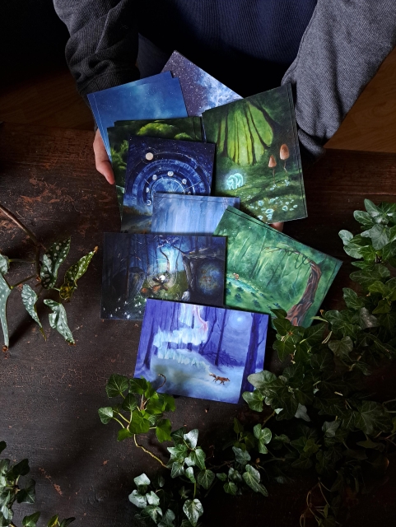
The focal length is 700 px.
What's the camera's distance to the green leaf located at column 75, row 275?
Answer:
The green leaf located at column 75, row 275 sits about 81.3 cm away.
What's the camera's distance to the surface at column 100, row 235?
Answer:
The surface at column 100, row 235 sits about 85.4 cm away.
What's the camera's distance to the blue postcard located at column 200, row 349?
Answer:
The blue postcard located at column 200, row 349 sits about 81.5 cm away.
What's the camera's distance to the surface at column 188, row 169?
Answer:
The surface at column 188, row 169 sits about 84.0 cm away.
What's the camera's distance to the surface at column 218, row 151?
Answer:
The surface at column 218, row 151 sits about 84.3 cm away.
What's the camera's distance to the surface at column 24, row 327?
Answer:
The surface at column 24, row 327 sits about 82.8 cm away.
